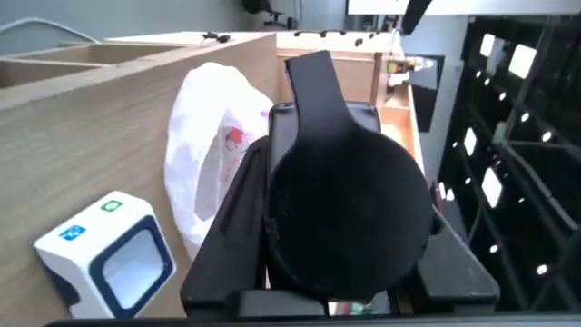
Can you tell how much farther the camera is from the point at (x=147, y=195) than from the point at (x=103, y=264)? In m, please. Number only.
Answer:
0.127
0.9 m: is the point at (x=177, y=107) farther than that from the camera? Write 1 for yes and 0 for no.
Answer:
0
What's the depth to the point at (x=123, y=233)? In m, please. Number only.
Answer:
0.294
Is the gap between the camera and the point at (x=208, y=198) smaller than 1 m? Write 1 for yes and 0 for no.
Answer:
1
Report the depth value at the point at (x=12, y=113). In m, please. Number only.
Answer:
0.240
